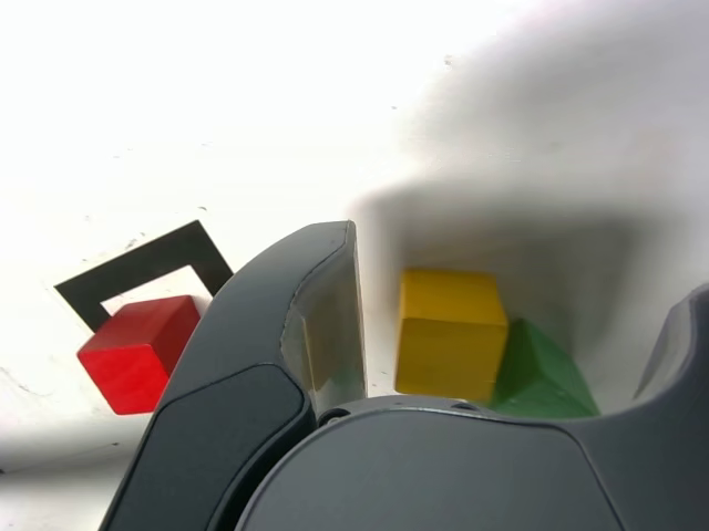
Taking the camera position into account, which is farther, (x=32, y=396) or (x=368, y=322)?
(x=32, y=396)

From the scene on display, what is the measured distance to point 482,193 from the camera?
0.591 feet

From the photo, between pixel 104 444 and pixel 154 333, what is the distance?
0.151 m

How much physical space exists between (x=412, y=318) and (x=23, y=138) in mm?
188

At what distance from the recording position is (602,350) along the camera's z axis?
0.210 meters

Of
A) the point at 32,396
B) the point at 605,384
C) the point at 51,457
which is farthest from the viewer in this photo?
the point at 51,457

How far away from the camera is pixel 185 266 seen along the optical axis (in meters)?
0.213

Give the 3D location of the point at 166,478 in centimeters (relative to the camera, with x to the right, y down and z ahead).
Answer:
(-2.6, 3.0, 6.0)

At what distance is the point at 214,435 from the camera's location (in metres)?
0.065

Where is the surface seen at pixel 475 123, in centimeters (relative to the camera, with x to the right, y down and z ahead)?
(4.8, -5.6, 16.7)

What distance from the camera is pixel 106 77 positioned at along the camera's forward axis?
0.572 feet

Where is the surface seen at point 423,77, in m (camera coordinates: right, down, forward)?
(0.027, -0.071, 0.162)

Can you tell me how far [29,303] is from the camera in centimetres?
23.6

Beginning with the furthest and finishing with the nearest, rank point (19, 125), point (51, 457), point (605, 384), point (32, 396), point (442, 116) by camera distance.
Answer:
point (51, 457) → point (32, 396) → point (605, 384) → point (19, 125) → point (442, 116)

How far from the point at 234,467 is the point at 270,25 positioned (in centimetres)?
15.4

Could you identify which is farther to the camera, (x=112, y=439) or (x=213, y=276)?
(x=112, y=439)

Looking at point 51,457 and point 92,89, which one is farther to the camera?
point 51,457

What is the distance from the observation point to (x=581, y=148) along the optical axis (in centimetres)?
16.8

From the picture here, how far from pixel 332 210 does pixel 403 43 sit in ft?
0.235

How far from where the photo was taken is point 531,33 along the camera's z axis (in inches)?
5.95

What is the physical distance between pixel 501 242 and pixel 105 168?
0.589 ft

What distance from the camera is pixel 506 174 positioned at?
17.5 centimetres

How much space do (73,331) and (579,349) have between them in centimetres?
27.1
